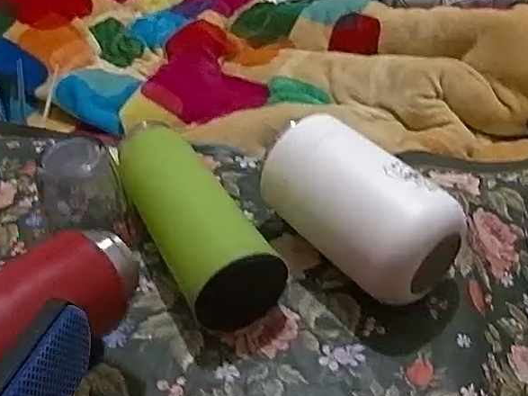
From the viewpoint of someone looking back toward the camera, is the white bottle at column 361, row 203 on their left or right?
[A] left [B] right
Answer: A
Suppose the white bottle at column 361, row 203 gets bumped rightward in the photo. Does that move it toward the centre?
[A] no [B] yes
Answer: A
